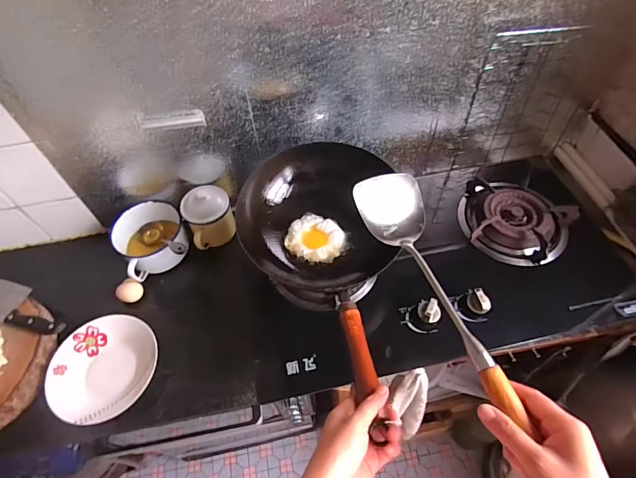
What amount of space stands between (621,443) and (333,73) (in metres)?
1.141

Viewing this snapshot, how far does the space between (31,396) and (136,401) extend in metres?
0.190

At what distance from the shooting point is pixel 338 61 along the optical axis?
0.695m

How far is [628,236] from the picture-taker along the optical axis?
2.617 feet

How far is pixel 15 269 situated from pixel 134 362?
48.2 cm

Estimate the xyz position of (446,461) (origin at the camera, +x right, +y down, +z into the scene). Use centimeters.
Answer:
(41.4, 71.4, 125.3)

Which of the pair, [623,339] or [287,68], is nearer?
[287,68]

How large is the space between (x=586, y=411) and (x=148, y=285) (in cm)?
117.2

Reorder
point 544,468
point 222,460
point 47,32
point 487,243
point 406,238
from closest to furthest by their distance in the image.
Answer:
point 544,468 → point 406,238 → point 47,32 → point 487,243 → point 222,460

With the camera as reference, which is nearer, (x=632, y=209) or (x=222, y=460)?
(x=632, y=209)

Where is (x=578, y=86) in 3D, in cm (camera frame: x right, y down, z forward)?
(58.0, -34.0, 86.9)

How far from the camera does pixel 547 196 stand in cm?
82.6

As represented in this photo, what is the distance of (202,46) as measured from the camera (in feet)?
2.057

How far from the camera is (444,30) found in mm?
687

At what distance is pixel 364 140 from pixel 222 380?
57.3cm

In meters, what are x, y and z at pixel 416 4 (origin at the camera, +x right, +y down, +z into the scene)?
(0.161, -0.385, 0.641)

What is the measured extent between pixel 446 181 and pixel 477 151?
116 mm

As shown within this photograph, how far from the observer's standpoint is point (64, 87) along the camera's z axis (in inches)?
25.40

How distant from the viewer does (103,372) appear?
725mm

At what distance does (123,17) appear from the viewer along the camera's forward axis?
1.871 ft

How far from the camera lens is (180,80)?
663 mm

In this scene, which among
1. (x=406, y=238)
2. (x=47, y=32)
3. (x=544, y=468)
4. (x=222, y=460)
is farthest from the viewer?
(x=222, y=460)

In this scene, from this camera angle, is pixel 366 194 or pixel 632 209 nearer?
pixel 366 194
